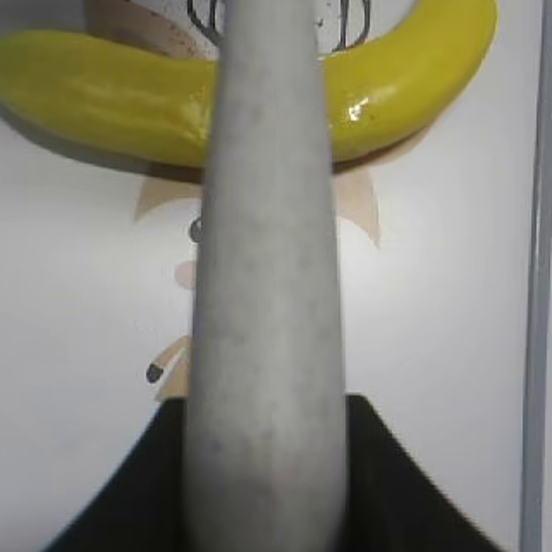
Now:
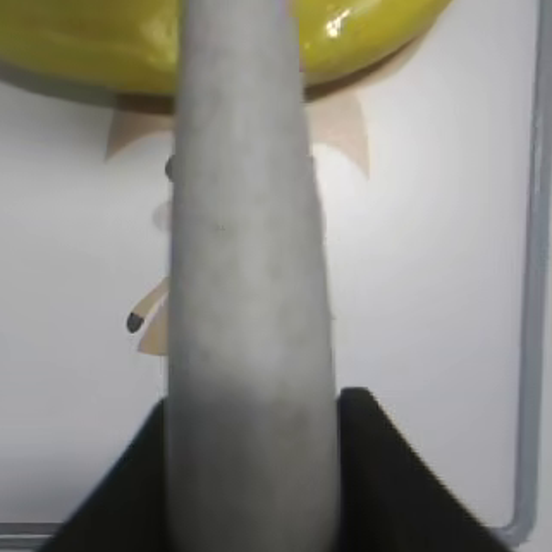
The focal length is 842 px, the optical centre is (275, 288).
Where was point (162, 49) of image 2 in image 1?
[196, 126]
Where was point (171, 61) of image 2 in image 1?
[203, 136]
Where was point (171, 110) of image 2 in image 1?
[199, 179]
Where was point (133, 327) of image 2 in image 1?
[152, 377]
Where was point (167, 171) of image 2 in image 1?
[192, 233]
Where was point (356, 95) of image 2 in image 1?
[369, 173]
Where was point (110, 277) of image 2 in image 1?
[133, 331]
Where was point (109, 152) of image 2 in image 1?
[138, 214]
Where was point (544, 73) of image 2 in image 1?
[540, 160]
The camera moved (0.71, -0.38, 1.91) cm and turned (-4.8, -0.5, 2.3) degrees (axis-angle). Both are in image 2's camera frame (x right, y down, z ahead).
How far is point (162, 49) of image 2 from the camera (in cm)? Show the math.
In image 1: (196, 126)
Lens distortion: small
Without the rotation = (196, 126) rotated by (4.8, 0.5, -2.3) degrees = (194, 55)
Disparity in x = 194 - 162 = 32 px
Pixels from centre = 194 - 275 = -81 px
Depth = (focal length · move right - pixels from centre · move ahead) / disparity = (842 · 0.71 - (-81) · 1.91) / 32 = (597.82 - (-154.71)) / 32 = 752.53 / 32 = 23.5 cm
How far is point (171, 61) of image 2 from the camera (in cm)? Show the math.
In image 1: (203, 136)
Lens distortion: small
Without the rotation = (203, 136) rotated by (4.8, 0.5, -2.3) degrees = (202, 65)
Disparity in x = 202 - 171 = 31 px
Pixels from centre = 202 - 275 = -73 px
Depth = (focal length · move right - pixels from centre · move ahead) / disparity = (842 · 0.71 - (-73) · 1.91) / 31 = (597.82 - (-139.43)) / 31 = 737.25 / 31 = 23.8 cm
